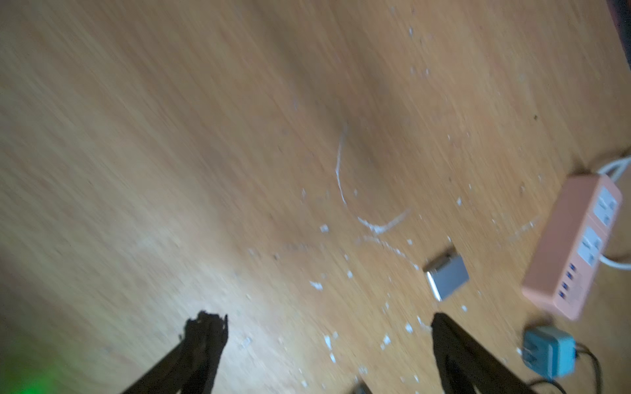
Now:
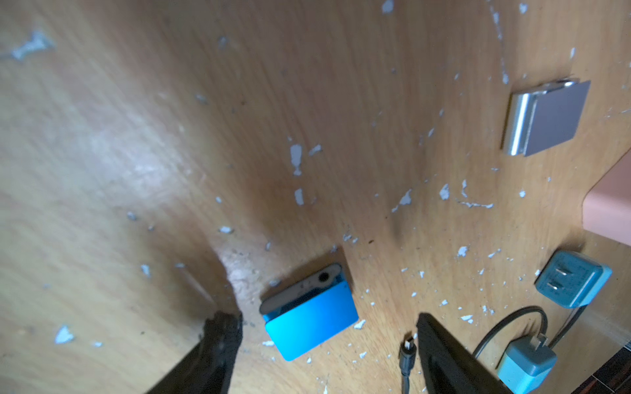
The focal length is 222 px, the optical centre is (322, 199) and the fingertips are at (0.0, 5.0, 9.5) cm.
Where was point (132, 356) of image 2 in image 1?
out of view
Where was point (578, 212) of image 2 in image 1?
[524, 299]
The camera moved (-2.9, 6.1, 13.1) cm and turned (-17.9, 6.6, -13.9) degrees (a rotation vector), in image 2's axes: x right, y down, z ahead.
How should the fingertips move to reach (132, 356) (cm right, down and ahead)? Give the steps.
In image 1: out of view, so can't triangulate
Depth ~ 9.0 cm
Right of the camera ~ -7.8 cm
Down from the camera ~ 6.0 cm
From the fingertips = (right, down, depth) - fingertips = (-7.8, 6.0, 9.0) - (0.0, 5.0, 9.5) = (-7.8, 1.0, -0.5) cm
Would closing now pinch that exact spot? no
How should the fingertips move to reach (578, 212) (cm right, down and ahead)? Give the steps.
In image 1: (524, 299)
Lens distortion: small
Corrected for the turn = (524, 299) rotated by (17.9, -6.6, 13.9) degrees = (448, 253)
Shift in x = 448 - 578 = -130 px
Pixels from centre = 448 - 322 = 126 px
Depth = (focal length * move right - pixels from centre * move ahead) / shift = (222 * (-2.9) - 126 * 13.1) / (-130) = (-643.8 - 1650.6) / (-130) = -2294.4 / (-130) = 17.6 cm
Right of the camera ~ 20.4 cm
Down from the camera ~ 0.9 cm
From the fingertips = (right, down, depth) - fingertips = (20.4, 0.9, 17.6) - (0.0, 5.0, 9.5) = (20.4, -4.1, 8.1) cm
Would closing now pinch that exact spot? no
